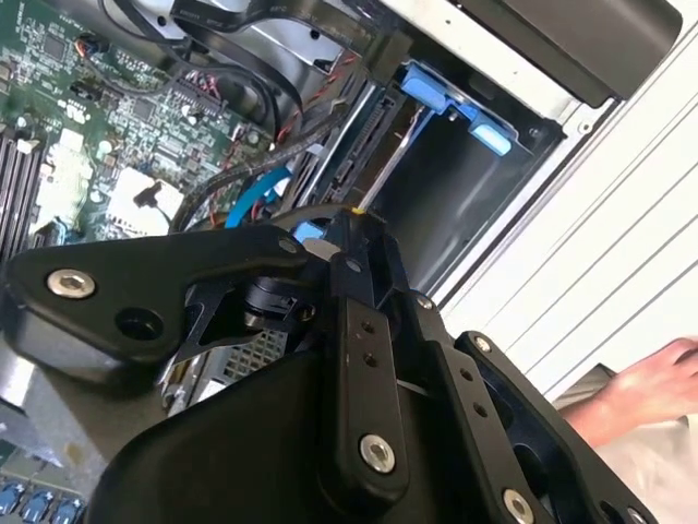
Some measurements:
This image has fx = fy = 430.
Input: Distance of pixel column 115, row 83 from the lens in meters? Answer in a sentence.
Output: Pixel column 115, row 83 is at a depth of 0.281 m.
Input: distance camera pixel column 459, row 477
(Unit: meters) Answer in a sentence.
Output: The range from the camera to pixel column 459, row 477 is 0.073 m.
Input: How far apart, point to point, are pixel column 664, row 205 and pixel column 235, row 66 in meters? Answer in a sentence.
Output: The 3D distance between pixel column 664, row 205 and pixel column 235, row 66 comes to 0.342 m.
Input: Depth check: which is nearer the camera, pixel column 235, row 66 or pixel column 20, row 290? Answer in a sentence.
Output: Between pixel column 235, row 66 and pixel column 20, row 290, the one more in the foreground is pixel column 20, row 290.
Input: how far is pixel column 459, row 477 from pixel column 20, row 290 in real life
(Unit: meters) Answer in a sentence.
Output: The real-world distance between pixel column 20, row 290 and pixel column 459, row 477 is approximately 0.076 m.
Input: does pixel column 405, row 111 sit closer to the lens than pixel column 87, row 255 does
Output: No
